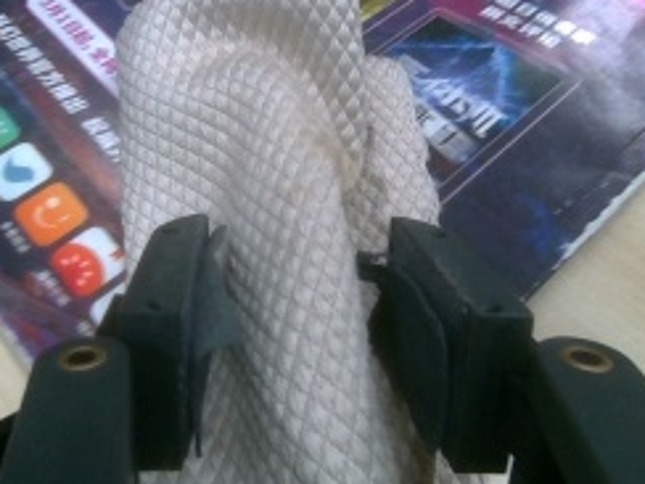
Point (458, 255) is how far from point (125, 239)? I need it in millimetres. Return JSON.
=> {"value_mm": 63}
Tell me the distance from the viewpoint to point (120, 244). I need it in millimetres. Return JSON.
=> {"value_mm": 114}
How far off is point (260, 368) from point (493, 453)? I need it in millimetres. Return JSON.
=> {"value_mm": 31}
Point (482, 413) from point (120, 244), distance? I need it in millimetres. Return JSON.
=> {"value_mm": 76}
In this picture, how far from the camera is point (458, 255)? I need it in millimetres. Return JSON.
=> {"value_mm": 81}
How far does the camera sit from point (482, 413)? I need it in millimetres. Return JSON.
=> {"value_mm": 72}
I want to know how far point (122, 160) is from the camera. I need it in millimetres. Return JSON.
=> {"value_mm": 110}
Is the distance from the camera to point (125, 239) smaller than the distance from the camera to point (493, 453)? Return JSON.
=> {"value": false}
